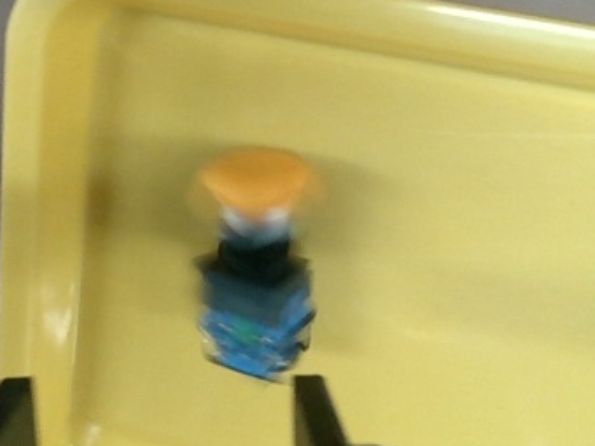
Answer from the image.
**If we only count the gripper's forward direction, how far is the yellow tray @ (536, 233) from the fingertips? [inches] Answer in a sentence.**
I'd say 3.3 in.

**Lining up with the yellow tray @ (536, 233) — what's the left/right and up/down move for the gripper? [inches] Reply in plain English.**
5.2 in to the right and 0.9 in up to line up with the yellow tray @ (536, 233).

